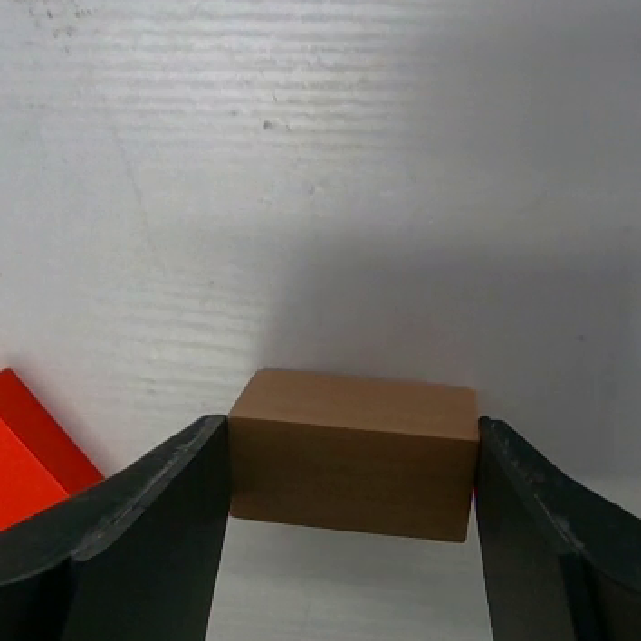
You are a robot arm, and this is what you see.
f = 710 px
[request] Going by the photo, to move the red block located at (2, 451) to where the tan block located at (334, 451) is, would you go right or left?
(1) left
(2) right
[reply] 2
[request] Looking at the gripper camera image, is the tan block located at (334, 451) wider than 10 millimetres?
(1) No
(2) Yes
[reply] 2
